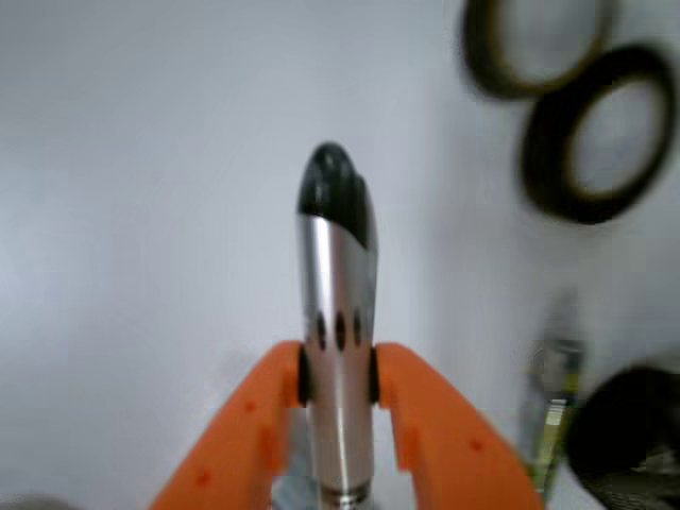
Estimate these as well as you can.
Comparing the surface at <157, 19> and the surface at <651, 298>, the more distant object is the surface at <651, 298>.
Of the two, the surface at <542, 62> and the surface at <615, 261>, the farther is the surface at <615, 261>.
In terms of distance to the camera, between the surface at <560, 264> and the surface at <197, 375> the larger belongs to the surface at <560, 264>.
A straight line from the surface at <615, 261> to the surface at <157, 19> would be 8.6 inches long.
The distance between the lens and the surface at <612, 34> is 5.5 inches.
